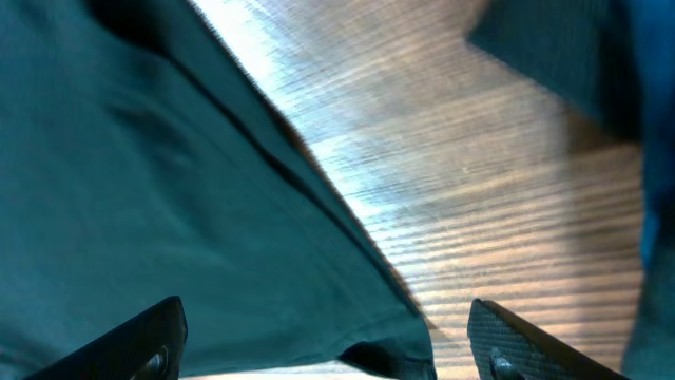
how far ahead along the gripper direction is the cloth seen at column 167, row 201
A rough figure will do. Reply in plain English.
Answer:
Along the tool axis, the cloth seen at column 167, row 201 sits beyond the tool tip by 64 millimetres.
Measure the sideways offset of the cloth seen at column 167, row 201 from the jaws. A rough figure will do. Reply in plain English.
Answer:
With respect to the gripper tips, the lateral displacement of the cloth seen at column 167, row 201 is 75 millimetres to the left.
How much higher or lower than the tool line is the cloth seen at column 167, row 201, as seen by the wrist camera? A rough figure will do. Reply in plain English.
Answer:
In the gripper's frame, the cloth seen at column 167, row 201's up/down displacement from the approach line is 3 millimetres up.
